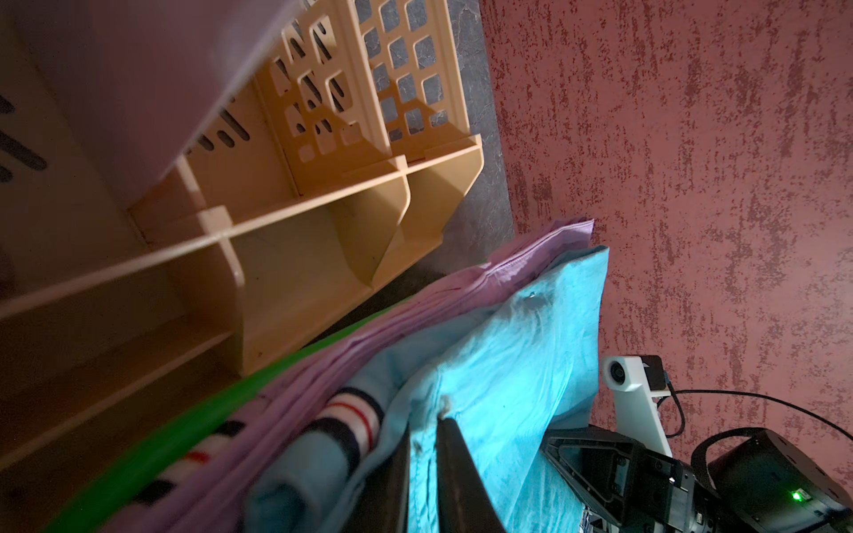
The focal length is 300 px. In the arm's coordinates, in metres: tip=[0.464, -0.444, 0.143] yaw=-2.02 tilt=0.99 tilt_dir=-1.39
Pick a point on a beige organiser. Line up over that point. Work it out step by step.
Beige organiser: pixel (368, 147)
Spot straight below the gripper: (424, 432)
Gap right in the picture: about 0.025 m, ignoring height (the point only appears left of the landing spot because of the viewpoint)
Gap up in the picture: about 0.111 m
Picture right, in the arm's axes = (cos(yaw), sin(yaw)) = (cos(-2.02), sin(-2.02)) = (-0.434, -0.901)
Picture up, in the arm's axes = (-sin(yaw), cos(yaw)) = (0.901, -0.434)
Move = gap right * picture right + gap up * picture up = 0.025 * (-0.434, -0.901) + 0.111 * (0.901, -0.434) = (0.089, -0.071) m
Target = tip + move = (0.464, -0.444) + (0.089, -0.071) = (0.553, -0.515) m
Length of the move = sqrt(0.089^2 + (-0.071)^2) = 0.114 m
Lined up already (within 0.02 m)? 0.114 >= 0.02, so no
